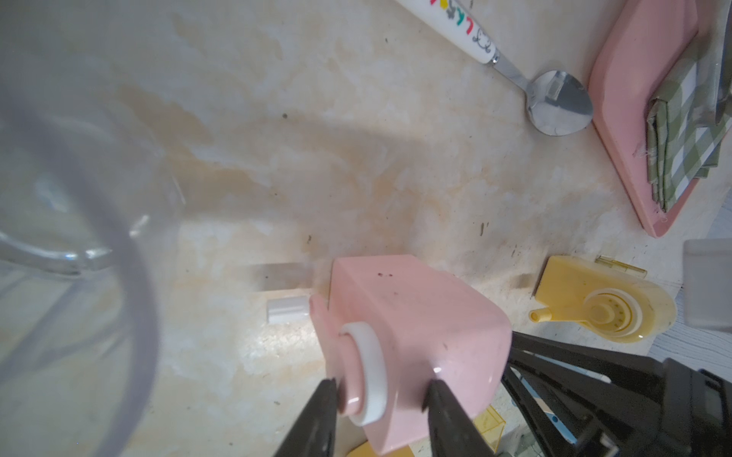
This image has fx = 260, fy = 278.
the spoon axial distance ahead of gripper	131 millimeters.
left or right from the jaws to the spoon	Right.
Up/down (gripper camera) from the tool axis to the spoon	Up.
